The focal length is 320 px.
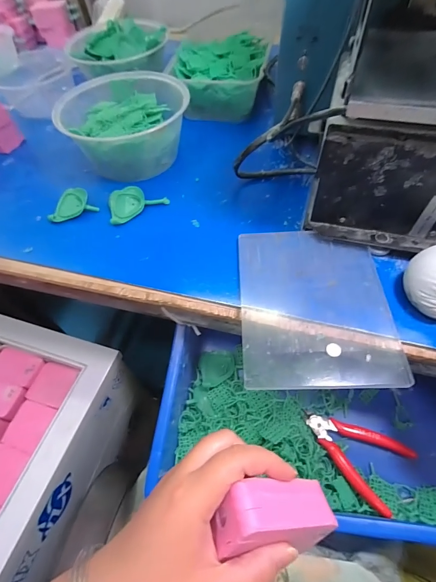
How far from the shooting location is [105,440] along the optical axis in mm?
481

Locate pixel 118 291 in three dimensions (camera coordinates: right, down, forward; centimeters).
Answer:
(-10.3, 0.1, 32.8)

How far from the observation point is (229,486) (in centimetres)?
18.3

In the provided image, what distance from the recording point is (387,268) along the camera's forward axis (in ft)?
1.043

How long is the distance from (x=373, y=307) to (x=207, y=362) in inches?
8.35

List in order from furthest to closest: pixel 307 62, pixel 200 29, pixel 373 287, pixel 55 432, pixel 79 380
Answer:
pixel 200 29 → pixel 79 380 → pixel 55 432 → pixel 307 62 → pixel 373 287

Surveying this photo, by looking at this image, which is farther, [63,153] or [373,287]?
[63,153]

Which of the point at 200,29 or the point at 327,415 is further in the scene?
the point at 200,29

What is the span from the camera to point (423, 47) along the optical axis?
267mm

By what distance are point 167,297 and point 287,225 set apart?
0.525 feet

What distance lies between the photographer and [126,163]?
0.400m

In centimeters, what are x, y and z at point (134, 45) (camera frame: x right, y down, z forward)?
(-12.8, -37.6, 48.4)

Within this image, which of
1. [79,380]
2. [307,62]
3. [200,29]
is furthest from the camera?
[200,29]

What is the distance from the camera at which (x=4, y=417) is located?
434 millimetres

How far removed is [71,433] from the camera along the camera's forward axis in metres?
0.397

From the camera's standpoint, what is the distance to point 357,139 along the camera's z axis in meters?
0.257

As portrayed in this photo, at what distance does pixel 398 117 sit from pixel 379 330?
0.167m

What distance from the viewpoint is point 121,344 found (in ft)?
3.489

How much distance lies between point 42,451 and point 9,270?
8.79 inches

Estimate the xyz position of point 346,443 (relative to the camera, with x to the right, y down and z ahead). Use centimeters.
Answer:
(14.9, 17.6, 36.5)

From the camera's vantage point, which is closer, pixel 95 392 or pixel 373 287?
pixel 373 287

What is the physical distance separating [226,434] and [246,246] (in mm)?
195

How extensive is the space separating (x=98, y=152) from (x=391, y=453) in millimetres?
480
